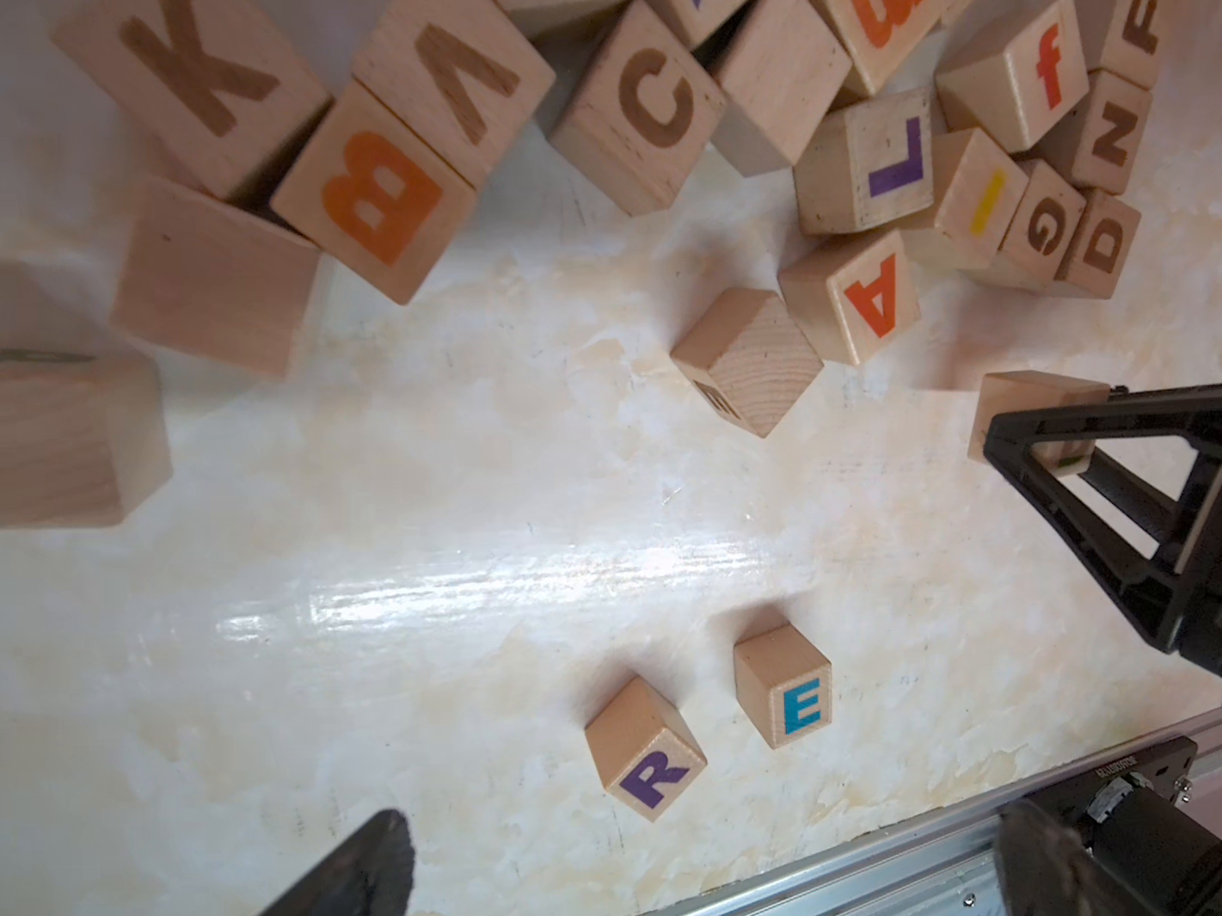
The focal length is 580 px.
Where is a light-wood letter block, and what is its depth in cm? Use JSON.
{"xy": [645, 750], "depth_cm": 20.0}
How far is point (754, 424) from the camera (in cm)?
17.5
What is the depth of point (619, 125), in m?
0.13
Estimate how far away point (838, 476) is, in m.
0.23
